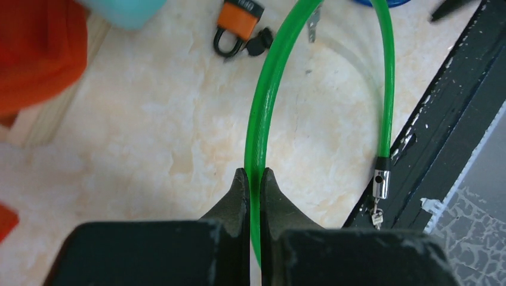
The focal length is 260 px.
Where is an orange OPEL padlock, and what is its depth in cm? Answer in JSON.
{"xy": [241, 13], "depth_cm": 29.4}
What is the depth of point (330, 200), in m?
0.367
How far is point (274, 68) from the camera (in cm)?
12.1
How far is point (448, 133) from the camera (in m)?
0.387
